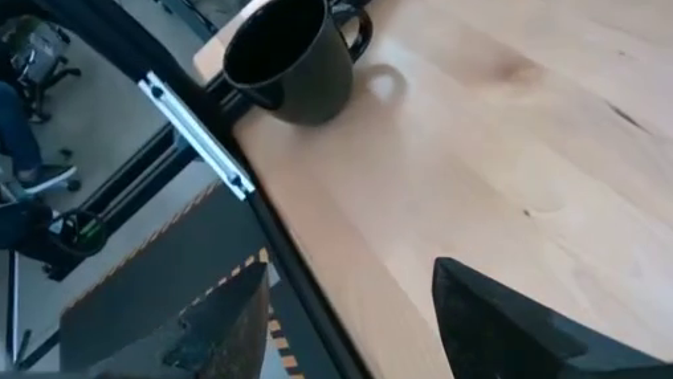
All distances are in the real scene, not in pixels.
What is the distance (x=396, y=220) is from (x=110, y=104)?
8.612ft

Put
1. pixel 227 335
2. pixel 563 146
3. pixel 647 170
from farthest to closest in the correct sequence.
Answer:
pixel 563 146 → pixel 647 170 → pixel 227 335

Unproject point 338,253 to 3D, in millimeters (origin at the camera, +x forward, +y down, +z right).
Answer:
(344, 51, 1)

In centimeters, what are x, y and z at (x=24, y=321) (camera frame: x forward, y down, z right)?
(209.0, 67.7, -160.6)

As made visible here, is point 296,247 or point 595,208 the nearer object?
point 595,208

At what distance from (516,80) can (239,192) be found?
264mm

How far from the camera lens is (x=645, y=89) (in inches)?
11.51

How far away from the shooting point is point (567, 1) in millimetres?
355

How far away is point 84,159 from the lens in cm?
233.9

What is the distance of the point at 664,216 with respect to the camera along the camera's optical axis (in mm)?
252

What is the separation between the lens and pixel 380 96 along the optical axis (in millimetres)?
405

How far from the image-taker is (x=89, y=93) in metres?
2.738

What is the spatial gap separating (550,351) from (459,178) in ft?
0.884

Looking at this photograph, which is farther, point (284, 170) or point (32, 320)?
point (32, 320)

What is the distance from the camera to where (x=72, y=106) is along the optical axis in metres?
2.786

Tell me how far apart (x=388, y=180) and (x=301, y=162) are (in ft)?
0.321

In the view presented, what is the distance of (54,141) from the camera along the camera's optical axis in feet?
8.746

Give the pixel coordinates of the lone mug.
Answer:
(285, 56)
